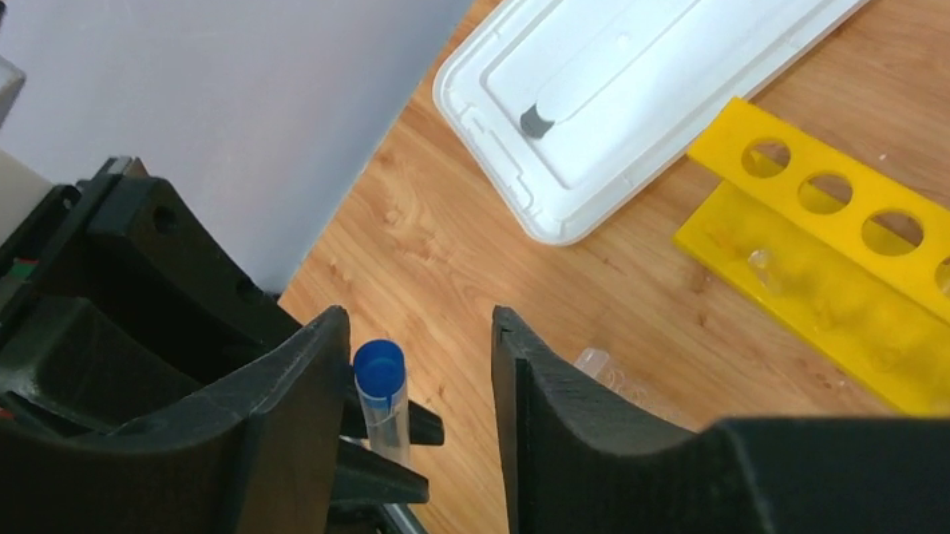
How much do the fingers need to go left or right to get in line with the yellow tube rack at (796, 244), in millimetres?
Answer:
right: 214
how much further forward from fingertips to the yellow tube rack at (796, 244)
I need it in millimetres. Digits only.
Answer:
138
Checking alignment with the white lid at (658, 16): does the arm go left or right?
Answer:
right
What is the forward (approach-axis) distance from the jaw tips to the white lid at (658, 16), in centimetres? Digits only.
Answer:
32.9
